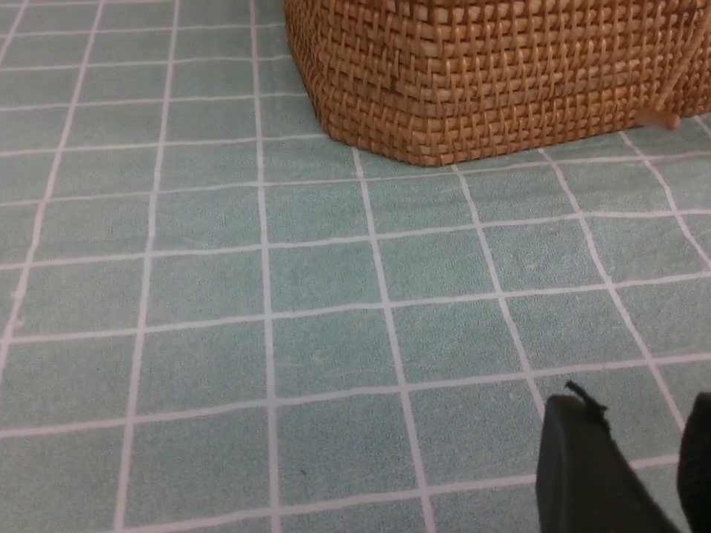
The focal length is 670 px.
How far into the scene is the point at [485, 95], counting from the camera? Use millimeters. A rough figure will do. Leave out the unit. 315
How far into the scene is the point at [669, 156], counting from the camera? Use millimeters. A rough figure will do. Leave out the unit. 347
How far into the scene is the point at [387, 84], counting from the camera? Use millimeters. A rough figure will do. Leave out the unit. 310
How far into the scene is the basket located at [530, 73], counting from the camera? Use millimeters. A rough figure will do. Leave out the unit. 314
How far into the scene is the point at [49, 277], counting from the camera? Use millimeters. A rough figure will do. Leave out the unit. 284
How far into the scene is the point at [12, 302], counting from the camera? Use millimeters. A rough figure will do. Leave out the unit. 274
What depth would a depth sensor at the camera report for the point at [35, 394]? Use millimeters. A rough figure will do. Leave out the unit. 245
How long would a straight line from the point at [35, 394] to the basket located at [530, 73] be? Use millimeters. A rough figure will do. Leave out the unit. 250
